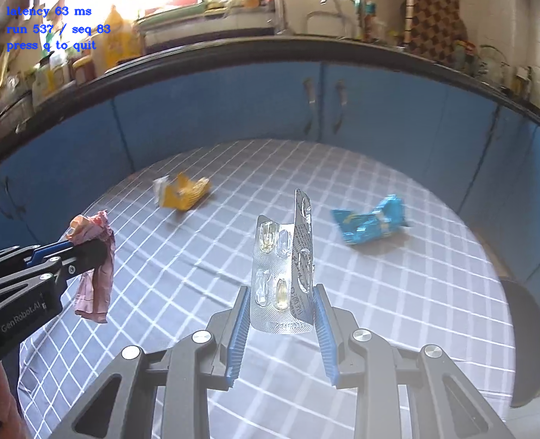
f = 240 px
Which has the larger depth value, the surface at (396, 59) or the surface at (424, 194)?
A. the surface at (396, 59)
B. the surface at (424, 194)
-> A.
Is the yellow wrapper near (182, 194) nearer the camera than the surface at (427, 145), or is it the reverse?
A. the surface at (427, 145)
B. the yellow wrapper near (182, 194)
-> B.
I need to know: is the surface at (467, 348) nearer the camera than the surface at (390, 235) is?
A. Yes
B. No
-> A.
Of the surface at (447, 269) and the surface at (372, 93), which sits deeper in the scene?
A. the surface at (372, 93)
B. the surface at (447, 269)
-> A.
